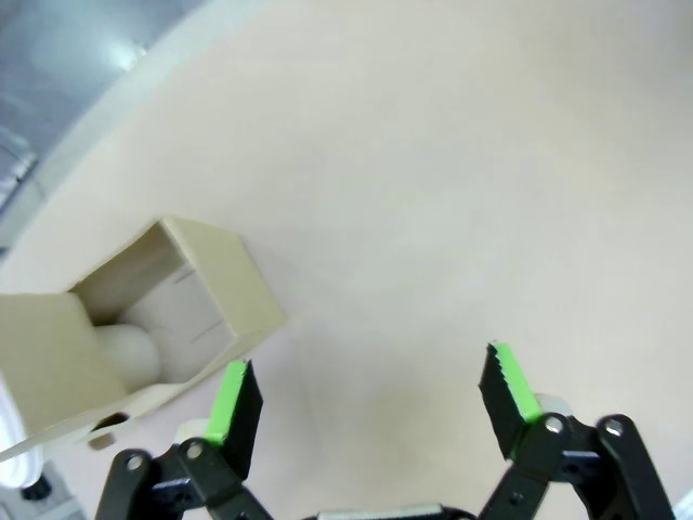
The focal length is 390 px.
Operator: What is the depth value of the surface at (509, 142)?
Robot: About 26.8 centimeters
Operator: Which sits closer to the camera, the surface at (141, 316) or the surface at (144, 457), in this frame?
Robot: The surface at (144, 457)
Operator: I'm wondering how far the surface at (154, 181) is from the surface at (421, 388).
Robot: About 27.8 centimeters
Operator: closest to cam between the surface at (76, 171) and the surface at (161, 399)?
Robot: The surface at (161, 399)
